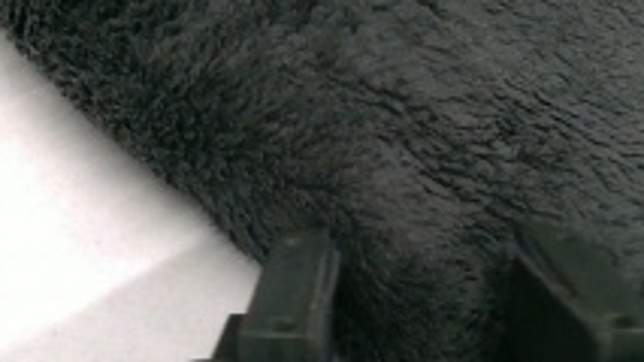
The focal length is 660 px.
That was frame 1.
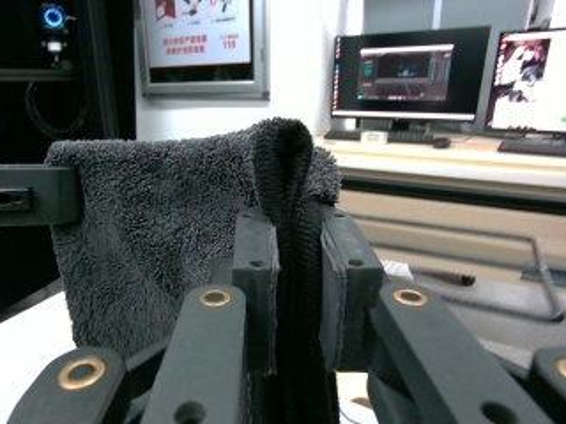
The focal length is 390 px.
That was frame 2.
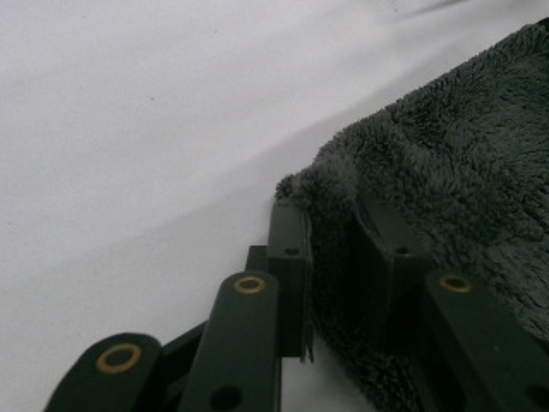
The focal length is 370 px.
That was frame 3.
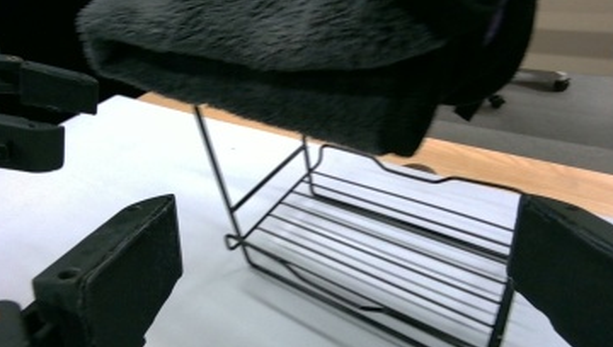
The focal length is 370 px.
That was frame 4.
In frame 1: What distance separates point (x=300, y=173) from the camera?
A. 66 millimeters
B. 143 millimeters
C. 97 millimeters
C
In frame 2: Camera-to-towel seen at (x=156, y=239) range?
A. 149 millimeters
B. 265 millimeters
A
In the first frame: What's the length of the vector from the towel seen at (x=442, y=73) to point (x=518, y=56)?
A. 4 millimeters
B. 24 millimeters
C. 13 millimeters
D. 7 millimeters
B
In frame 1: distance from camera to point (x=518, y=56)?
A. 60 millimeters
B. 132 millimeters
B
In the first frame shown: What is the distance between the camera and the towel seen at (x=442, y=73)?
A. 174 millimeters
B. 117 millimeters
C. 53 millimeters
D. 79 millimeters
B
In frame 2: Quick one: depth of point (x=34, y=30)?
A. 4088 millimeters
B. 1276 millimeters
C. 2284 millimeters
B
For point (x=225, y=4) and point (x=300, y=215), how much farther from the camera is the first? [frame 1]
21 millimeters
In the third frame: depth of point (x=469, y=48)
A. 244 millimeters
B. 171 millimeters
B
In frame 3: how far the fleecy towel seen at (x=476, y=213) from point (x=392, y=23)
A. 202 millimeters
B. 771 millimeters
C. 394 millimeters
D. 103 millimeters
D
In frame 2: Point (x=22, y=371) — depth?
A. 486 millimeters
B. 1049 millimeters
A
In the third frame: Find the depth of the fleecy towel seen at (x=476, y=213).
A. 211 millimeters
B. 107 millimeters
B
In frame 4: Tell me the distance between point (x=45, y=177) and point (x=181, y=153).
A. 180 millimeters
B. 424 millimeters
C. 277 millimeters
A
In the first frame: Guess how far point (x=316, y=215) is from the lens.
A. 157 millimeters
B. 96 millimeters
B
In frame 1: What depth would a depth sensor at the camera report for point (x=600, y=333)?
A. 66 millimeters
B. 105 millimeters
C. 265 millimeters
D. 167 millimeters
A
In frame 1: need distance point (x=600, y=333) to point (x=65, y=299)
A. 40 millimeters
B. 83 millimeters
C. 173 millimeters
B
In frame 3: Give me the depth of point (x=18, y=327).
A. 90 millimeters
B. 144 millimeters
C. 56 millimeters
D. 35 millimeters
A
